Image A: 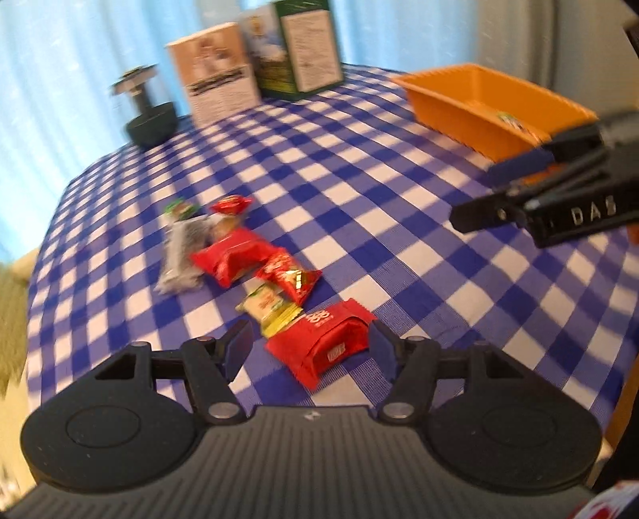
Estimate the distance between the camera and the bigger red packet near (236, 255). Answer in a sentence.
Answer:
Measured from the camera, the bigger red packet near (236, 255) is 22.6 cm away.
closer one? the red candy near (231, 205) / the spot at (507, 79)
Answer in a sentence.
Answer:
For the red candy near (231, 205) versus the spot at (507, 79), closer to the camera is the red candy near (231, 205).
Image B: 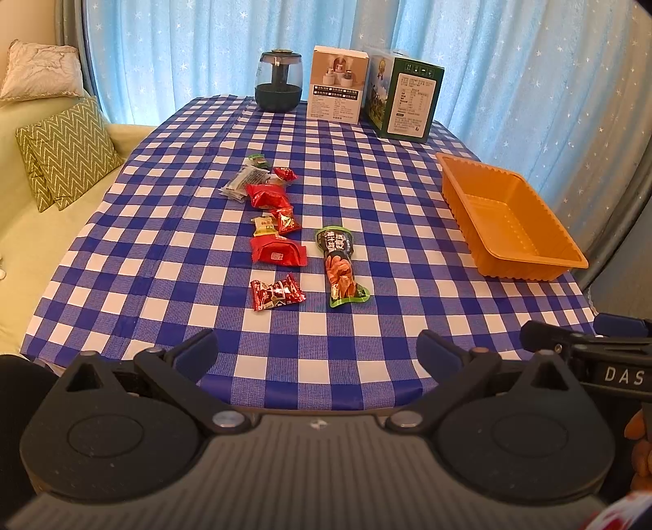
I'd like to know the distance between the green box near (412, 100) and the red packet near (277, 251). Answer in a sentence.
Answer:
From the green box near (412, 100) to the red packet near (277, 251) it is 51.5 cm.
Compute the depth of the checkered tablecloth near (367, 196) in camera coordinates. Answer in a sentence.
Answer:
The distance between the lens and the checkered tablecloth near (367, 196) is 48.9 cm.
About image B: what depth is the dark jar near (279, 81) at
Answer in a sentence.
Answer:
The camera sees the dark jar near (279, 81) at a depth of 71.1 cm.
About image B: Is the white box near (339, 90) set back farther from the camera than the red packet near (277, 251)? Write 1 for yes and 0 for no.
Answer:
1
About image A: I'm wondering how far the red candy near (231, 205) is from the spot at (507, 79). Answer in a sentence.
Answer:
In the real scene, the spot at (507, 79) and the red candy near (231, 205) are separated by 46.4 cm, point to point.
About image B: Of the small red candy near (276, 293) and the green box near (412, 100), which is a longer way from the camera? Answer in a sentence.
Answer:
Between the small red candy near (276, 293) and the green box near (412, 100), the greater distance from the camera belongs to the green box.
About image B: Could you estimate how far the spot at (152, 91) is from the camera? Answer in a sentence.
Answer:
The z-distance from the camera to the spot at (152, 91) is 106.8 cm.
